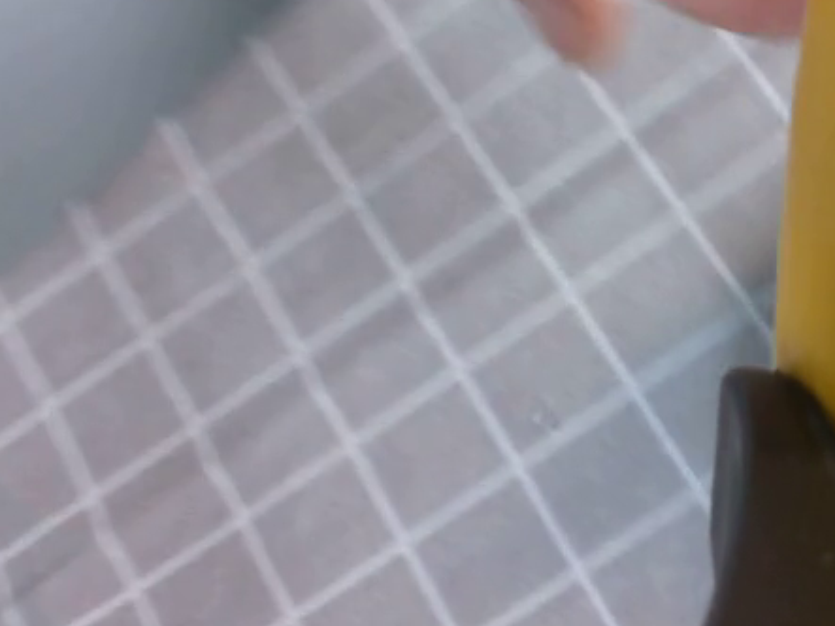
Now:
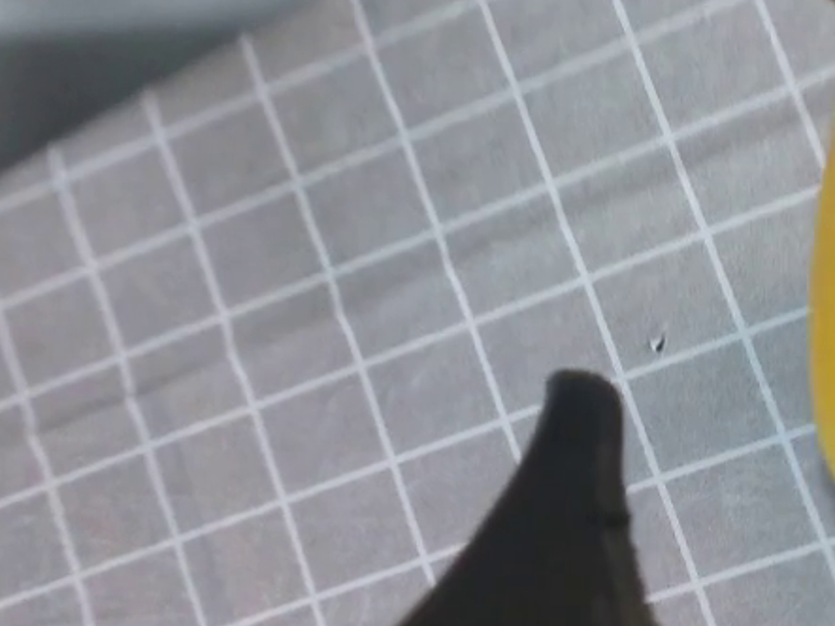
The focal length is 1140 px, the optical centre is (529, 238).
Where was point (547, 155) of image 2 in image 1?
[396, 248]
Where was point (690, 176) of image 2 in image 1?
[542, 236]
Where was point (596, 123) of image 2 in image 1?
[438, 206]
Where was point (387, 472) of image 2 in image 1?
out of view
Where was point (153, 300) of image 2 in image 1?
[16, 502]
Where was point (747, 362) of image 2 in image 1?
[643, 418]
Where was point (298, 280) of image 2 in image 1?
[163, 443]
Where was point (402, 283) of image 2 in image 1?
[271, 420]
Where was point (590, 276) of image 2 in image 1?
[463, 362]
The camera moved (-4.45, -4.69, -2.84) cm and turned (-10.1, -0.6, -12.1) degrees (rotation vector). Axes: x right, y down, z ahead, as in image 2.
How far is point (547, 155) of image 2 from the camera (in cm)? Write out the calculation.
Match in image 1: (396, 248)
Lens distortion: small
Without the rotation = (396, 248) rotated by (10.1, 0.6, 12.1) degrees = (428, 19)
Shift in y = 19 − 155 = -136 px
Pixels from centre = 19 − 238 = -219 px
Depth = (focal length × move down − pixels from centre × move ahead) / shift = (1140 × (-4.69) − (-219) × (-2.84)) / (-136) = (-5346.6 − 621.96) / (-136) = -5968.56 / (-136) = 43.9 cm
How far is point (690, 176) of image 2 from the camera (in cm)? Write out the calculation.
Match in image 1: (542, 236)
Lens distortion: small
Without the rotation = (542, 236) rotated by (10.1, 0.6, 12.1) degrees = (576, 38)
Shift in y = 38 − 176 = -138 px
Pixels from centre = 38 − 238 = -200 px
Depth = (focal length × move down − pixels from centre × move ahead) / shift = (1140 × (-4.69) − (-200) × (-2.84)) / (-138) = (-5346.6 − 568) / (-138) = -5914.6 / (-138) = 42.9 cm
